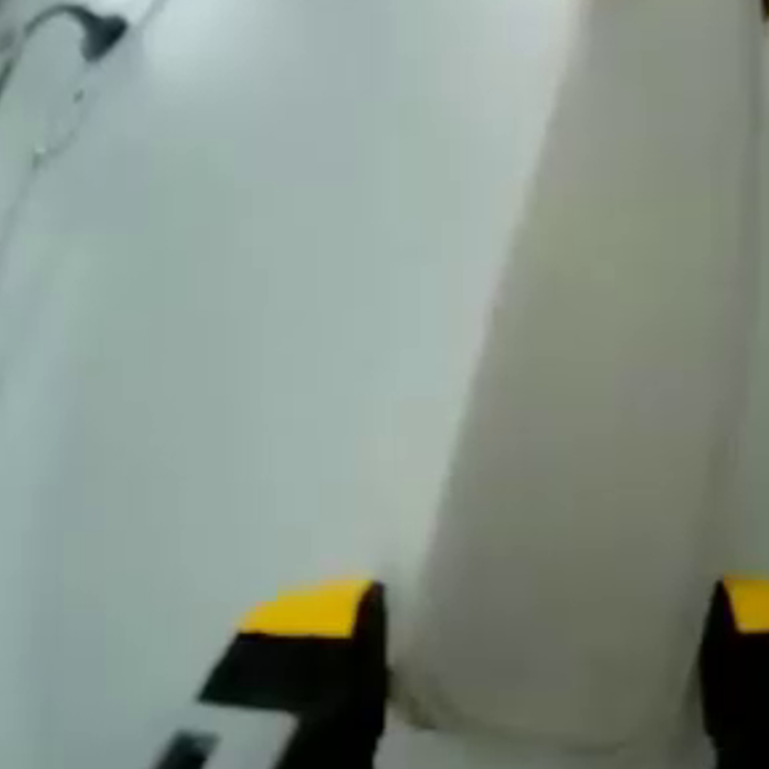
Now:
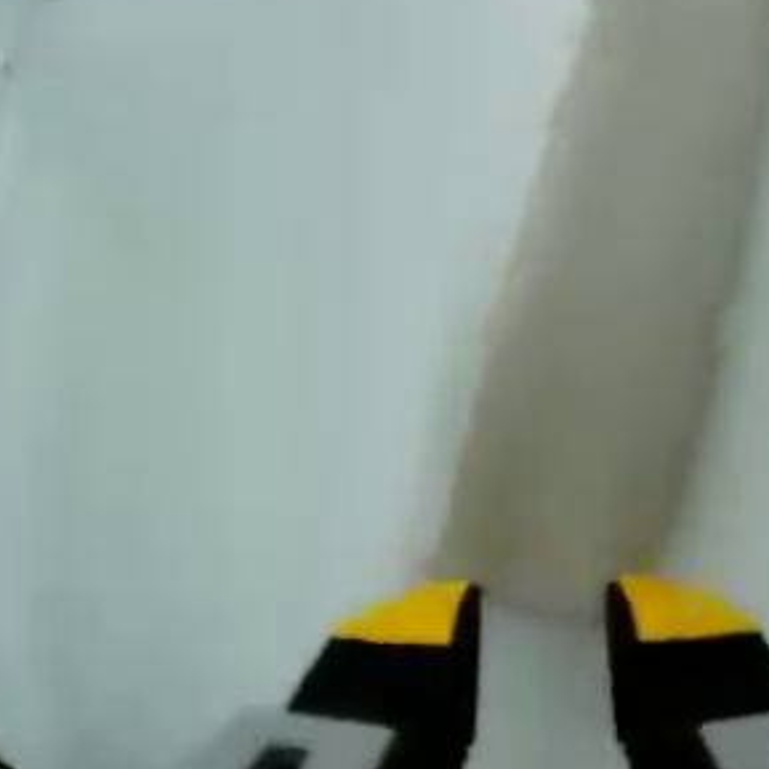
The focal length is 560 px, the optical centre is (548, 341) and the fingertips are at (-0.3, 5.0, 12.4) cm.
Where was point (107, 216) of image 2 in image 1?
[124, 291]
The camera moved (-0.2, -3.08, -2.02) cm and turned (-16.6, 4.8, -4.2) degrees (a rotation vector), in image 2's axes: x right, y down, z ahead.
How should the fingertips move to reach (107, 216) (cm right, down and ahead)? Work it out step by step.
Match in image 1: (124, 291)
Lens distortion: large, but it mostly cancels out here
Without the rotation = (124, 291) rotated by (16.6, -4.8, 4.2) degrees = (16, 68)
Shift in y = 68 − 216 = -148 px
Pixels from centre = 68 − 341 = -273 px
Depth = (focal length × move down − pixels from centre × move ahead) / shift = (560 × (-3.08) − (-273) × (-2.02)) / (-148) = (-1724.8 − 551.46) / (-148) = -2276.26 / (-148) = 15.4 cm
Right of the camera ≈ -16.1 cm
Down from the camera ≈ -4.5 cm
Offset = (right, down, depth) − fingertips = (-16.1, -4.5, 15.4) − (-0.3, 5.0, 12.4) = (-15.8, -9.5, 3.0) cm
Between the fingers? no
